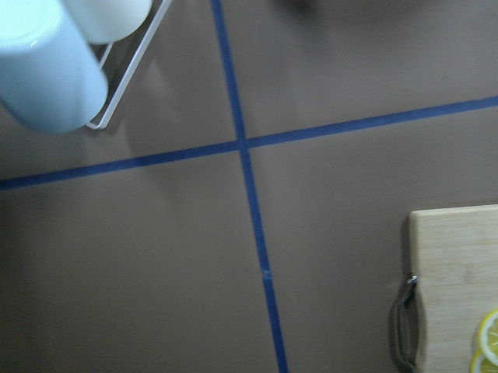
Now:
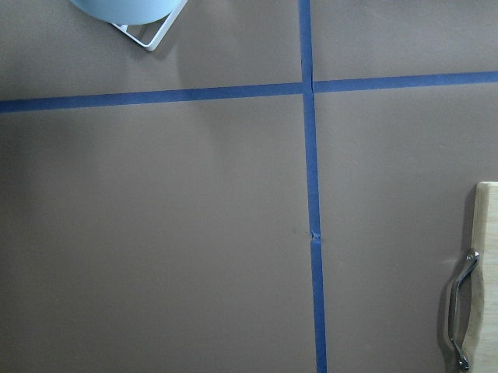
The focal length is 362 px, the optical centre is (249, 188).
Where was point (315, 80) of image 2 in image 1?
[248, 137]
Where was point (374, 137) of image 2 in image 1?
[308, 181]
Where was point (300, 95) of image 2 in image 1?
[237, 152]
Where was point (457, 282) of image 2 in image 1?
[401, 305]
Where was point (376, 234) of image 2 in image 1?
[320, 267]
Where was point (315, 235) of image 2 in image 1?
[265, 271]
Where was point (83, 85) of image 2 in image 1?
[50, 164]
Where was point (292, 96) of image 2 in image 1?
[230, 153]
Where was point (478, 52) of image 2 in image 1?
[395, 94]
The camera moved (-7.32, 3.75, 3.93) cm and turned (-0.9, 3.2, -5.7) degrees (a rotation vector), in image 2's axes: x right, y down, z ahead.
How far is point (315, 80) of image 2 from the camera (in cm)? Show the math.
Same point in image 1: (248, 137)
Lens distortion: small
Without the rotation = (248, 137) rotated by (0.9, -3.2, 5.7) degrees = (233, 130)
Shift in x = 233 - 315 = -82 px
Pixels from centre = 233 - 249 = -16 px
Depth = (focal length * move right - pixels from centre * move ahead) / shift = (362 * (-7.32) - (-16) * 3.93) / (-82) = (-2649.84 - (-62.88)) / (-82) = -2586.96 / (-82) = 31.5 cm
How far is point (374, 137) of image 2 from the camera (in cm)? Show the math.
Same point in image 1: (308, 181)
Lens distortion: small
Without the rotation = (308, 181) rotated by (0.9, -3.2, 5.7) degrees = (288, 180)
Shift in x = 288 - 374 = -86 px
Pixels from centre = 288 - 249 = 39 px
Depth = (focal length * move right - pixels from centre * move ahead) / shift = (362 * (-7.32) - 39 * 3.93) / (-86) = (-2649.84 - 153.27) / (-86) = -2803.11 / (-86) = 32.6 cm
